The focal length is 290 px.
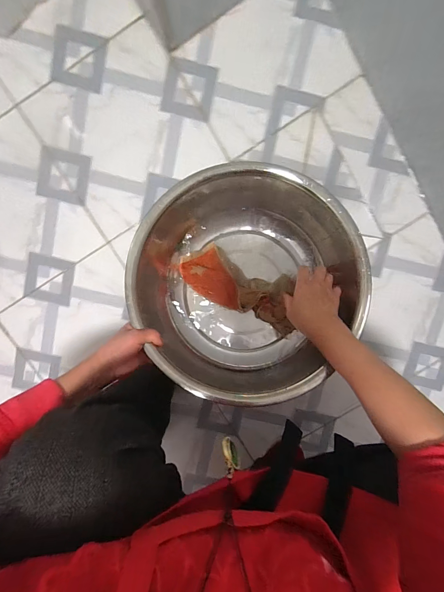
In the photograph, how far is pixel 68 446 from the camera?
0.232 meters

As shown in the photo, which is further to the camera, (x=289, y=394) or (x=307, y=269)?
(x=307, y=269)

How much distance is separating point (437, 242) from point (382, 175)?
7.01 inches

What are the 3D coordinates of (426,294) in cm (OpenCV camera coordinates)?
(43.5, -0.2, 61.3)

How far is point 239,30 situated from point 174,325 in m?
0.562

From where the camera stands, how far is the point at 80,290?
2.071ft

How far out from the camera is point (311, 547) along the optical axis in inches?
8.72

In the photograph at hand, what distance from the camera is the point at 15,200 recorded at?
1.991 ft

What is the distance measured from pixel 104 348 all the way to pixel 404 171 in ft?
2.093

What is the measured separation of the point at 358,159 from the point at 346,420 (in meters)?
0.562

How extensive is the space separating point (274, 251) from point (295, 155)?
20.1 centimetres

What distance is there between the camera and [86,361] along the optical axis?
40.9 centimetres

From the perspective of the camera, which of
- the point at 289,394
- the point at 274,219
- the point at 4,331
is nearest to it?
the point at 289,394

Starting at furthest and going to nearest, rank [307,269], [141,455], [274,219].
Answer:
1. [274,219]
2. [307,269]
3. [141,455]

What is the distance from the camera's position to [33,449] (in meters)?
0.226

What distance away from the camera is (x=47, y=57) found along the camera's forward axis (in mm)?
591

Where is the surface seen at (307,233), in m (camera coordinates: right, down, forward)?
(0.155, -0.112, 0.535)

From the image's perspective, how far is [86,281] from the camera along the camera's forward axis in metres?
0.628

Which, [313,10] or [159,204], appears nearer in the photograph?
[159,204]

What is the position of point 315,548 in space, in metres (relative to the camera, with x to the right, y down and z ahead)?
(0.076, 0.204, 0.222)

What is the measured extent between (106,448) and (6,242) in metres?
0.552

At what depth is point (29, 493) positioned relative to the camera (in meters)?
0.205

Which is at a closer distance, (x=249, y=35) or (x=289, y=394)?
(x=289, y=394)
